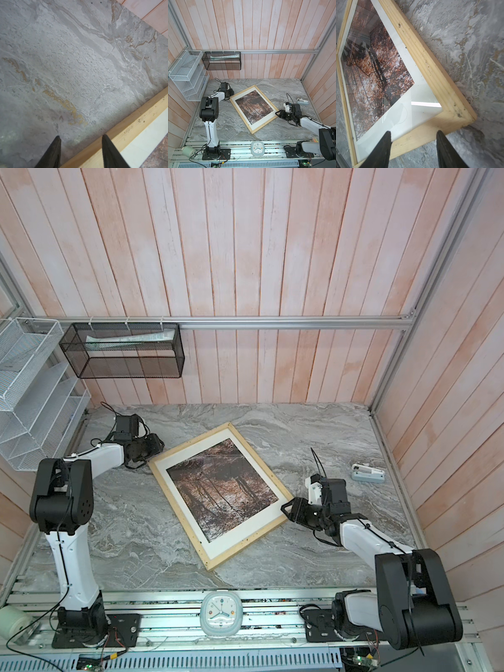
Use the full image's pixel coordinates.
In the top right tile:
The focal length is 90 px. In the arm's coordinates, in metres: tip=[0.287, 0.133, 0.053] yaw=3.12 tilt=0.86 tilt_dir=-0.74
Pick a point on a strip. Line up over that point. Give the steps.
Strip: at (430, 65)
Going straight down, the gripper lands at: (427, 126)
Gap right in the image ≈ 0.005 m
Gap up in the image ≈ 0.070 m
Image right, in the arm's axes = (cos(yaw), sin(yaw)) = (cos(3.12), sin(3.12)) = (-1.000, 0.022)
Image up, in the arm's axes = (-sin(yaw), cos(yaw)) = (-0.022, -1.000)
Move = gap right × image right + gap up × image up = 0.005 × (-1.000, 0.022) + 0.070 × (-0.022, -1.000) = (-0.007, -0.070) m
Goal = tip + move = (0.287, 0.133) + (-0.007, -0.070) = (0.280, 0.063) m
Length of the move = √((-0.007)² + (-0.070)²) = 0.070 m
Lined up already (within 0.02 m)? 0.070 ≥ 0.02, so no
